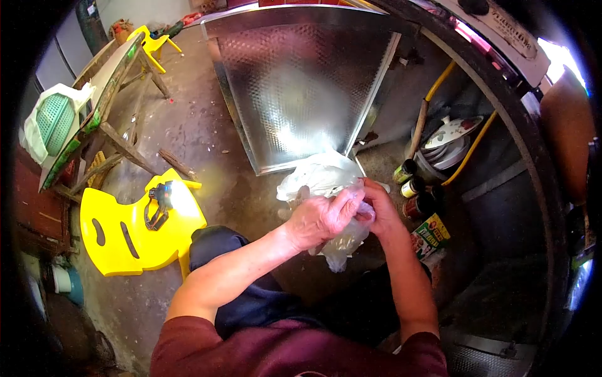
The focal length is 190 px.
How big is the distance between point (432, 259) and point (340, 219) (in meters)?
0.536

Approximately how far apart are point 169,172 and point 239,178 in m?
0.339

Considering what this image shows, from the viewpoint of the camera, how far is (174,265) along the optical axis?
63.6 centimetres

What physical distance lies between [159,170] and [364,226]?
101.6 centimetres

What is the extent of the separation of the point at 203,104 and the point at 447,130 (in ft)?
4.108

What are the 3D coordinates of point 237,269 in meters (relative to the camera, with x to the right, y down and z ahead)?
(-0.110, 0.127, 0.265)

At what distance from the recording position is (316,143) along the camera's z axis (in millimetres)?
704

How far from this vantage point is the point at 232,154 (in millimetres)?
868

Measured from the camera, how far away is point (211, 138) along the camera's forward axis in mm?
896

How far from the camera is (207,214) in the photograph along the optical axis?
77.2cm

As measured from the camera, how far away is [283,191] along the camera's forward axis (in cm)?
43.2

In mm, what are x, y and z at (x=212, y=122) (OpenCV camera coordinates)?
(-529, -360, 932)

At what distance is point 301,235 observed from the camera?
30.0 cm

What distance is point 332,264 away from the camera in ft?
1.276

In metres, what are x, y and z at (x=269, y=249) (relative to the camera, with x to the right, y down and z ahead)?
(-0.061, 0.098, 0.290)

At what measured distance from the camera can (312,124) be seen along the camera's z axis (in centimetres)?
68.3

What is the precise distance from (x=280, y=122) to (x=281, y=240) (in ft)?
1.590

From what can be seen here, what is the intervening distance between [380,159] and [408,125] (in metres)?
0.196
